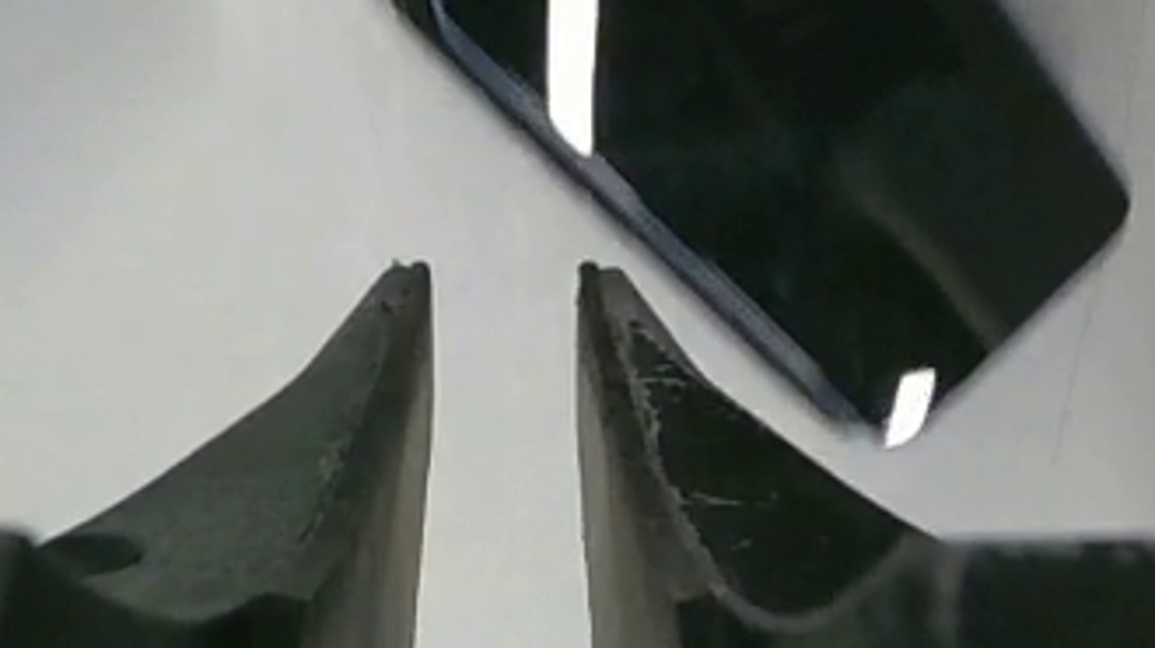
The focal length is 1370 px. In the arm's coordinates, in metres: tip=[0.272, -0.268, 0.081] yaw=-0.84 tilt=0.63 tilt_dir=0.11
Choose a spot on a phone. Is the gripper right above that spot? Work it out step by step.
Phone: pixel (771, 43)
Going straight down, the gripper lands at: (321, 95)
Gap right in the image ≈ 0.074 m
Gap up in the image ≈ 0.003 m
Image right, in the arm's axes = (cos(yaw), sin(yaw)) = (cos(-0.84), sin(-0.84)) = (0.667, -0.745)
Image up, in the arm's axes = (-sin(yaw), cos(yaw)) = (0.745, 0.667)
Move = gap right × image right + gap up × image up = 0.074 × (0.667, -0.745) + 0.003 × (0.745, 0.667) = (0.052, -0.053) m
Goal = tip + move = (0.272, -0.268) + (0.052, -0.053) = (0.324, -0.321) m
Length of the move = √(0.052² + (-0.053)²) = 0.074 m
Lined up (within 0.02 m)? 0.074 ≥ 0.02, so no
